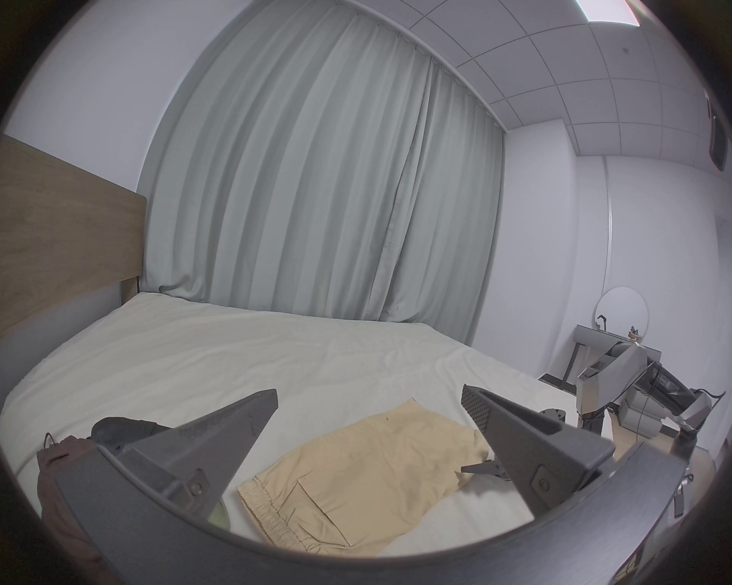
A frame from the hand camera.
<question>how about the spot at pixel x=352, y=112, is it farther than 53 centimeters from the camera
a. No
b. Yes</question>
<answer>b. Yes</answer>
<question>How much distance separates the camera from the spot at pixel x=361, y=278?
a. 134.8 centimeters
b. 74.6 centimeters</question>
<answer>a. 134.8 centimeters</answer>
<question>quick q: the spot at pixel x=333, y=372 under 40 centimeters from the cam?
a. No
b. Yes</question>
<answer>a. No</answer>
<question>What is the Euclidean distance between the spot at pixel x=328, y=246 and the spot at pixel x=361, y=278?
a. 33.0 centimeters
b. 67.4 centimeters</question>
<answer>a. 33.0 centimeters</answer>
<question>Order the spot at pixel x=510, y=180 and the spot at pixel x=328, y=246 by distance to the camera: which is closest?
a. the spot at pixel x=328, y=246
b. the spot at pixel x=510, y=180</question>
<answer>a. the spot at pixel x=328, y=246</answer>
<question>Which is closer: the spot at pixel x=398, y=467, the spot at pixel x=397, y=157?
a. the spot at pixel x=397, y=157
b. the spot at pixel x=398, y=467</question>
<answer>b. the spot at pixel x=398, y=467</answer>
